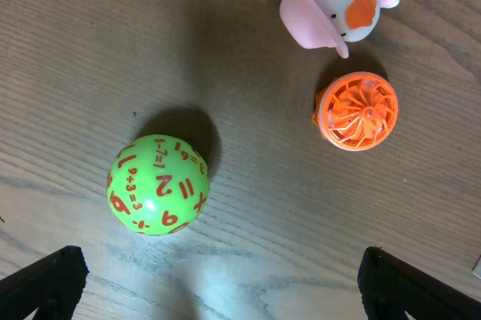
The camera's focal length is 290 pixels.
A puck slides from the pink-and-white toy at column 326, row 22 horizontally toward the left border of the image. Will it go over the image's central vertical line? Yes.
To extend this photo's scene beyond the gripper, continuing away from the orange disc toy at column 355, row 112, should I add canvas on the right or left edge? Left.
Someone directly behind the camera, looking where it looks, wants to face the pink-and-white toy at column 326, row 22. Should they turn left or right? Right.
Suppose the robot wants the orange disc toy at column 355, row 112 to leave its view as fast as possible. Should it rotate the camera left or right? Left.
